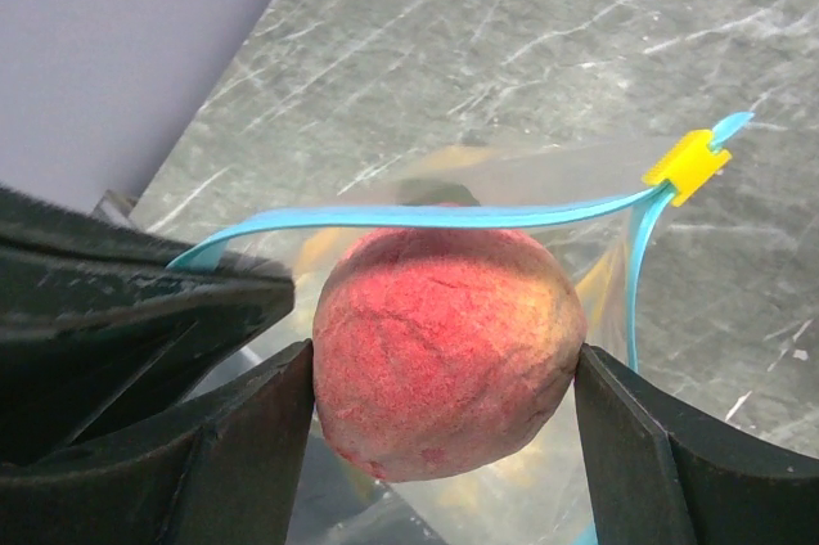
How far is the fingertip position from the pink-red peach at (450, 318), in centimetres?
2.9

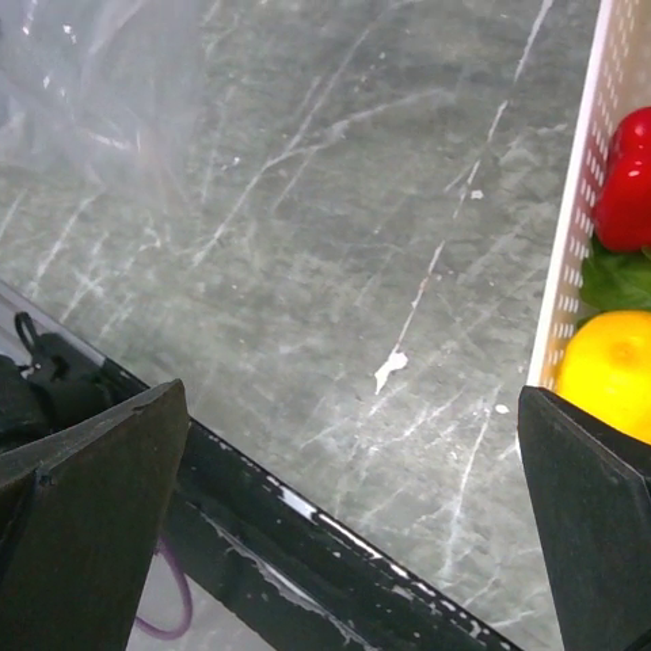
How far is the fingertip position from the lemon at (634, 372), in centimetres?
18.1

